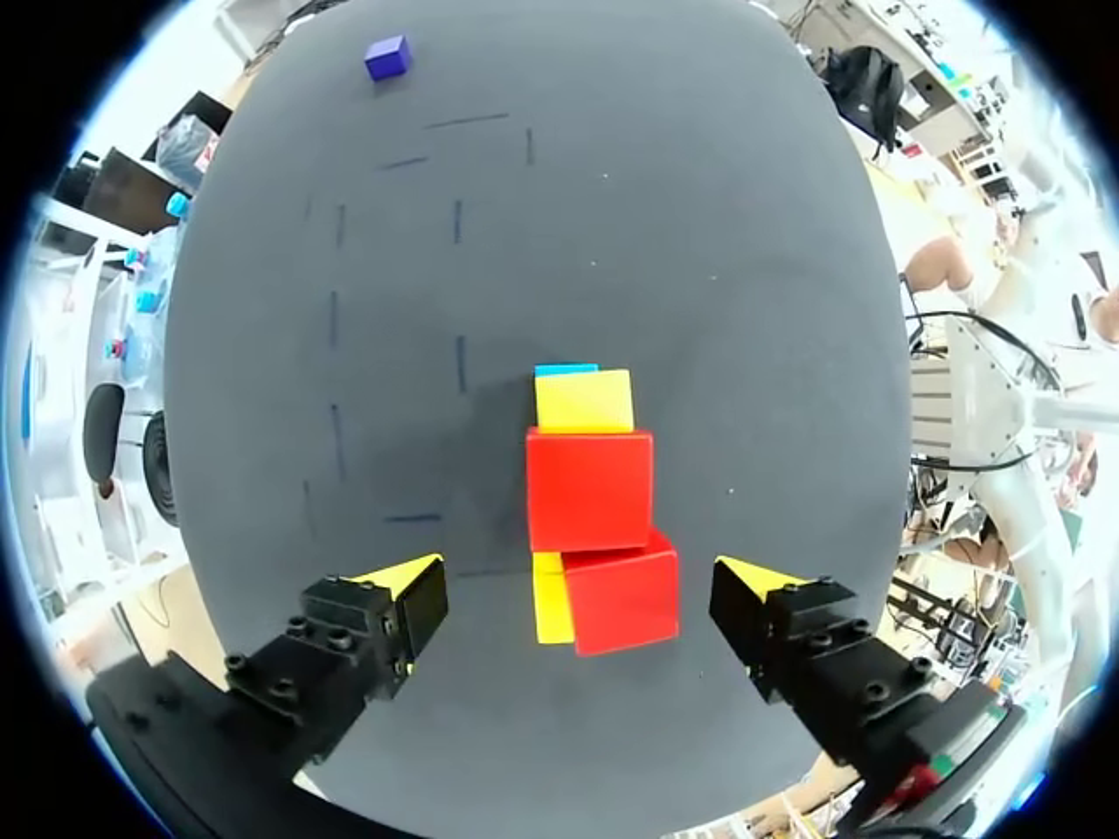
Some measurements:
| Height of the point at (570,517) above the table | 11.8 centimetres |
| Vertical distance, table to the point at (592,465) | 11.7 centimetres |
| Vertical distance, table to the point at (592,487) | 11.7 centimetres |
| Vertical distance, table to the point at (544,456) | 11.7 centimetres |
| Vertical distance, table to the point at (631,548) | 11.5 centimetres |
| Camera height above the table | 20.4 centimetres |
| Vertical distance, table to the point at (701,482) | 0.0 centimetres |
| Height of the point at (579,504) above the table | 11.8 centimetres |
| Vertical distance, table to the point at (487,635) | 0.0 centimetres |
